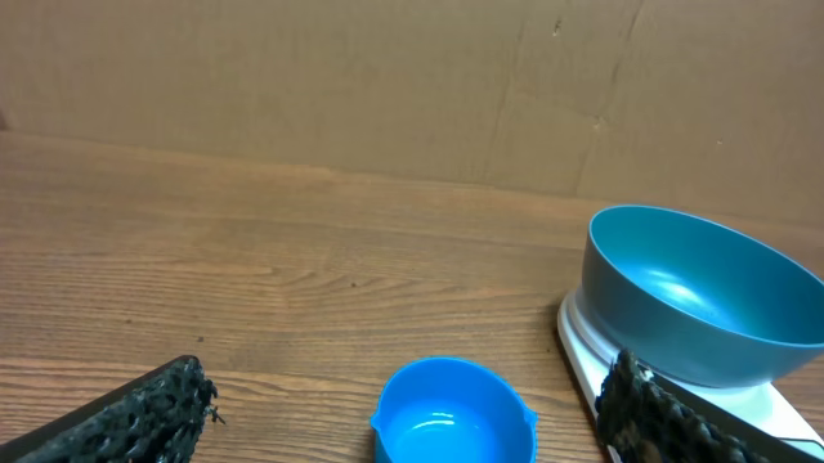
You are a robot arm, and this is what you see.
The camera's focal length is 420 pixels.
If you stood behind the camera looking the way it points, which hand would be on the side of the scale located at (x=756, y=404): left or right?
right
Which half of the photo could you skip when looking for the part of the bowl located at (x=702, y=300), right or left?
left
